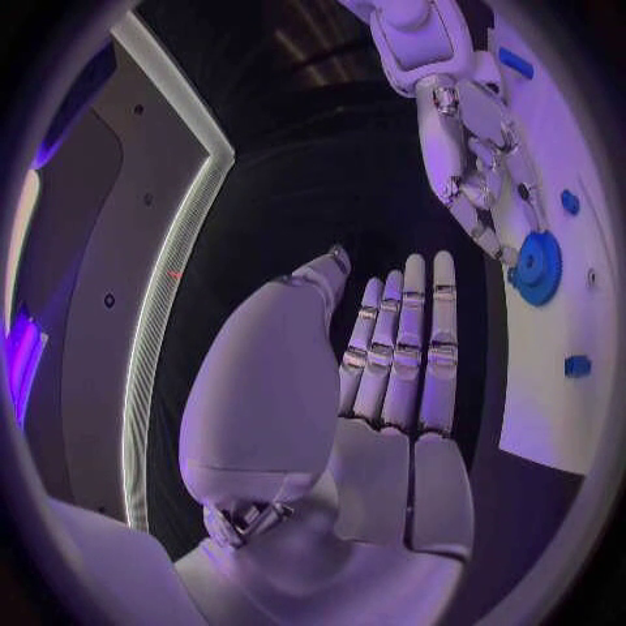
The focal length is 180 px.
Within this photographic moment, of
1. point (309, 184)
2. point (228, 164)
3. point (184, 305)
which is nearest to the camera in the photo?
point (309, 184)

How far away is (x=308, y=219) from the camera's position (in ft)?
1.75

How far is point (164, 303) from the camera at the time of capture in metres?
0.84

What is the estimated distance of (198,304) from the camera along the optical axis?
712 millimetres

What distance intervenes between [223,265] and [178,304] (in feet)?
1.39

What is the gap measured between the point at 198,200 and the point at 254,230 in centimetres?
78.6

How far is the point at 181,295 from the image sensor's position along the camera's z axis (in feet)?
2.73

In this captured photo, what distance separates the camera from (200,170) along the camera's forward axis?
1.02 metres

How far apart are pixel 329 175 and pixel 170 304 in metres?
1.03

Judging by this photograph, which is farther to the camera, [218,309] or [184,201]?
[184,201]

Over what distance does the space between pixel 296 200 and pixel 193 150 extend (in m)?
1.13

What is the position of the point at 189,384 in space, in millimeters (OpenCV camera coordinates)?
(-534, 236, 620)

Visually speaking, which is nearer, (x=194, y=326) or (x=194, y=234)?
(x=194, y=326)

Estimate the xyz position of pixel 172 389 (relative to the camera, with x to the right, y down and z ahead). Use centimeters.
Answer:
(-68.2, 28.5, 65.5)

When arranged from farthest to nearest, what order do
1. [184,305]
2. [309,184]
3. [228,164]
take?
[228,164] > [184,305] > [309,184]

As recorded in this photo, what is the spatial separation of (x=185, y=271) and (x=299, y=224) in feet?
2.67

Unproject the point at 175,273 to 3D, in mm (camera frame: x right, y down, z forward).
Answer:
(-875, -206, 892)

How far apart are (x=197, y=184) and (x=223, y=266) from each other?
0.82 metres

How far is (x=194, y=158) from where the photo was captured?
3.141ft

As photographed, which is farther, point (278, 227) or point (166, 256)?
point (166, 256)

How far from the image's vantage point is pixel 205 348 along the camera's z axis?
622 millimetres

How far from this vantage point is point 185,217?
37.27 inches

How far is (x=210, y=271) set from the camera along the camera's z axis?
738 millimetres
